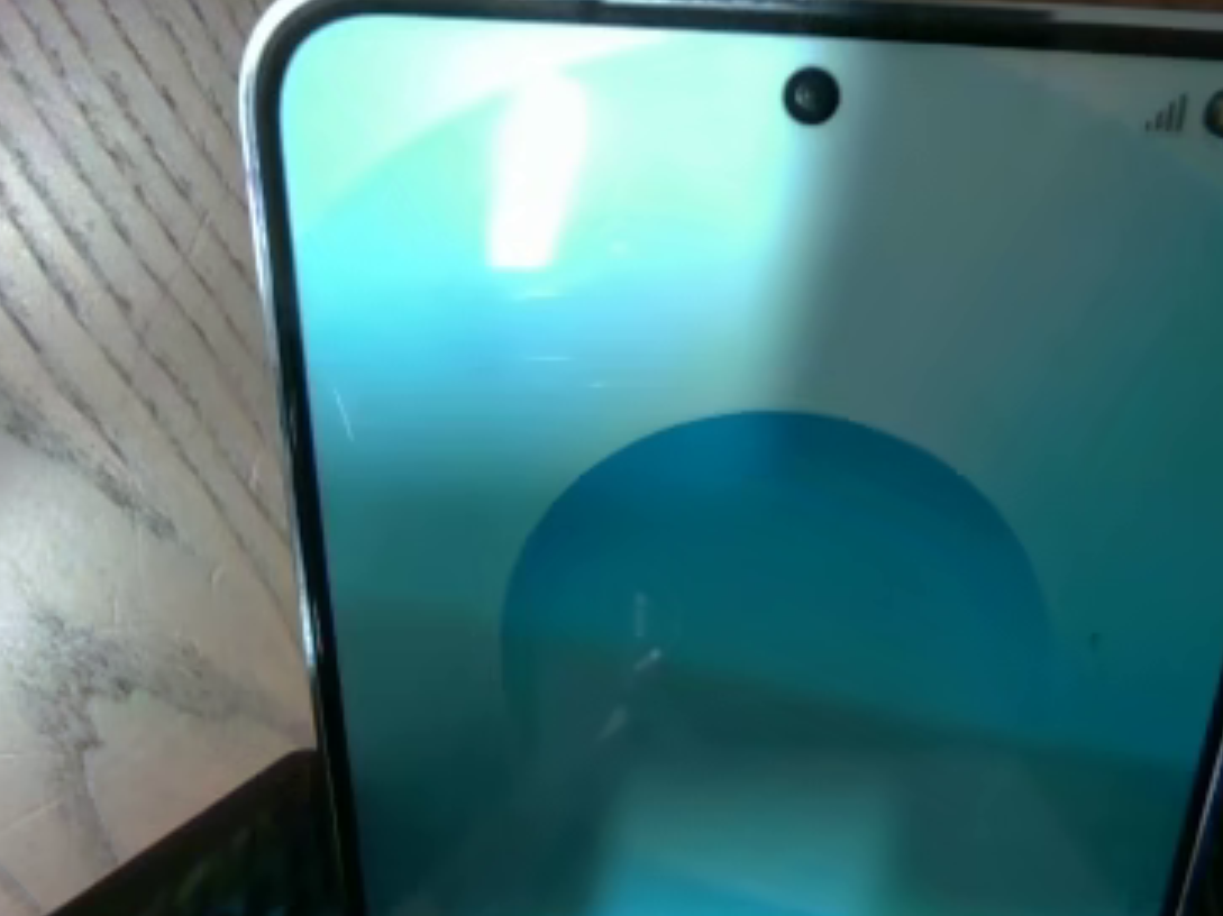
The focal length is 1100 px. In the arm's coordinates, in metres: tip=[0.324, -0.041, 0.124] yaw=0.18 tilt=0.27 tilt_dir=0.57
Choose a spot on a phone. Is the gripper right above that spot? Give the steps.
Phone: pixel (803, 301)
Spot straight below the gripper: (738, 823)
Gap right in the image ~ 0.003 m
Gap up in the image ~ 0.048 m
Image right, in the arm's axes = (cos(yaw), sin(yaw)) = (cos(0.18), sin(0.18)) = (0.984, 0.179)
Image up, in the arm's axes = (-sin(yaw), cos(yaw)) = (-0.179, 0.984)
Move = gap right * image right + gap up * image up = 0.003 * (0.984, 0.179) + 0.048 * (-0.179, 0.984) = (-0.006, 0.048) m
New position = tip + move = (0.324, -0.041) + (-0.006, 0.048) = (0.318, 0.007) m
Length of the move = sqrt((-0.006)**2 + 0.048**2) = 0.048 m
Lined up (within 0.02 m)? 0.048 >= 0.02, so no
